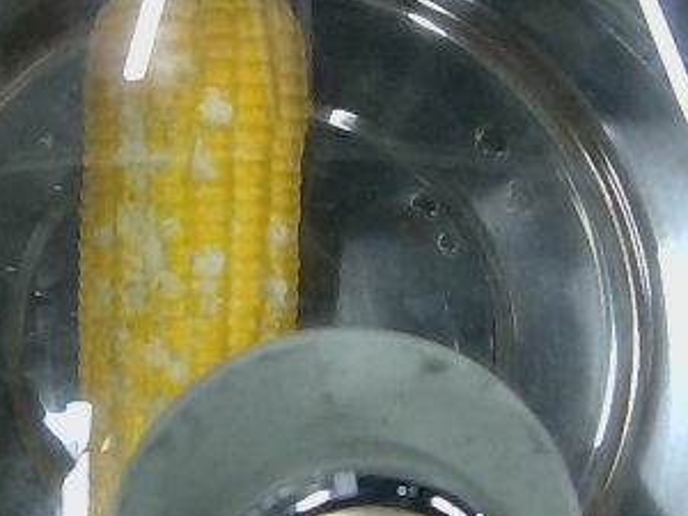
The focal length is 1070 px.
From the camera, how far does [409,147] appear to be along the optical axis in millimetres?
266

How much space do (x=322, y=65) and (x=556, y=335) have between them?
0.089 m

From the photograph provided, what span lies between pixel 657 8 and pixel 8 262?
13.6cm

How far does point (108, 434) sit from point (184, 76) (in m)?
0.079

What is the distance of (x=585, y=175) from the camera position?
233 millimetres

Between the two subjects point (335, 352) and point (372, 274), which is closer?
point (335, 352)

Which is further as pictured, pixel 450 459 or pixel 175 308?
pixel 175 308

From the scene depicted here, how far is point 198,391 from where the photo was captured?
0.147 metres

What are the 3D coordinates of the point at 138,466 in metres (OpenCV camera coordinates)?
(-0.028, 0.029, 0.147)

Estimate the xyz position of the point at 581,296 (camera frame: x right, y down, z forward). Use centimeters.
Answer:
(5.5, 0.9, 25.2)

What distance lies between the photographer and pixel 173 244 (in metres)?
0.220

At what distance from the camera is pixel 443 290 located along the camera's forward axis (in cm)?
28.3

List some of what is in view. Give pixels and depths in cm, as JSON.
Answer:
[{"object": "lid", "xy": [636, 244], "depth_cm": 22.9}]

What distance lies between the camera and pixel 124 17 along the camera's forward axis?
0.201 m

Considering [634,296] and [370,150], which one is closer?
[634,296]

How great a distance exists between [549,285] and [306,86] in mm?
81

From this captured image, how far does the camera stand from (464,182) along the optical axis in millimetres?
272

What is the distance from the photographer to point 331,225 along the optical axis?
277 mm
